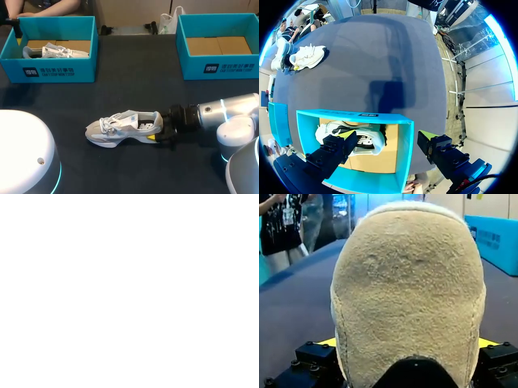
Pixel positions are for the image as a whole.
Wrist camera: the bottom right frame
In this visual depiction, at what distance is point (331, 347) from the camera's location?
3.52 inches

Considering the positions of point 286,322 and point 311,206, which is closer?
point 286,322

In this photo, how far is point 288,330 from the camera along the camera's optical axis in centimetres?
18.0

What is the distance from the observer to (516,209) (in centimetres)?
158.8

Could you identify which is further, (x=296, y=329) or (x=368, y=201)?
(x=368, y=201)

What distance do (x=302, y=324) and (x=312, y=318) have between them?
19 millimetres

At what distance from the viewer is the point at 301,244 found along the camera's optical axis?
3.679ft

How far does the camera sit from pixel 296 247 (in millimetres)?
1080

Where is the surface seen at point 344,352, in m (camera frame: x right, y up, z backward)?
(-0.020, -0.028, -0.065)

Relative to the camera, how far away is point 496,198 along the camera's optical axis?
1.612 meters

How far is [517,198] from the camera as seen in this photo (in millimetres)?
1490

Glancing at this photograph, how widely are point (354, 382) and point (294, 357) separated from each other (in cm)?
12.2

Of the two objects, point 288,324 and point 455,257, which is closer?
point 455,257

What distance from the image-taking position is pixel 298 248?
1103 mm

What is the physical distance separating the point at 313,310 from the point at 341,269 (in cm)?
19.3

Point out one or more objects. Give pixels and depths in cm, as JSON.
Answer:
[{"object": "box", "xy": [517, 247], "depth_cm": 26.7}]

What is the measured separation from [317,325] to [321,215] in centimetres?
234.1

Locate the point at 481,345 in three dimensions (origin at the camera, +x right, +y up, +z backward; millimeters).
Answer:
(56, -36, -80)
